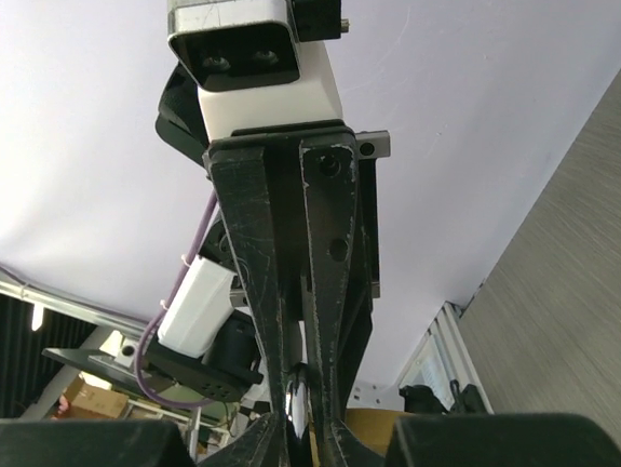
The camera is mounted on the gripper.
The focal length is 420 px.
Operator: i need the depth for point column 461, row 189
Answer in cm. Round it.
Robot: 61
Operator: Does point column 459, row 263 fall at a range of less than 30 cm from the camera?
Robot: no
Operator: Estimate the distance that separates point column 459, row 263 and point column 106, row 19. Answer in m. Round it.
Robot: 0.62
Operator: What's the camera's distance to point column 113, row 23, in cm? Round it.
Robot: 55
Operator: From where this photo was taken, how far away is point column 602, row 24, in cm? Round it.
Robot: 51
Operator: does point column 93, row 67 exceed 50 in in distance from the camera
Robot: no
